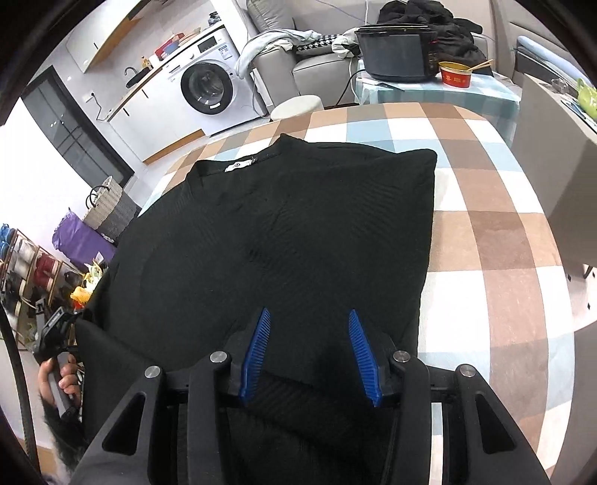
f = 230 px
<question>What's the distance from my viewpoint to the surface at 325,221 in cm? Round it. Write numbers in words.</question>
<answer>twenty-two centimetres</answer>
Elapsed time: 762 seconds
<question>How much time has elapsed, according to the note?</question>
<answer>The elapsed time is 762 seconds.</answer>
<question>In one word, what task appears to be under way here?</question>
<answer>Folding</answer>
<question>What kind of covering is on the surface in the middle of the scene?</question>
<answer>A checked tablecloth</answer>
<question>From the camera, how far is the black ribbed knit sweater at 299,231 in cm? Round it. Write numbers in words.</question>
<answer>twenty-three centimetres</answer>
<question>The surface at 490,347 is how far from the camera in cm? Round it. Write numbers in words.</question>
<answer>thirteen centimetres</answer>
<question>camera to the surface at 260,393 distance pls
Use cm. Round it. Write numbers in words.</question>
<answer>sixteen centimetres</answer>
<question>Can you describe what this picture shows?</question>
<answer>A pair of black gripper arms with blue tips reaches toward a black garment laid out on a checked table, with a washing machine and a sofa in the background.</answer>
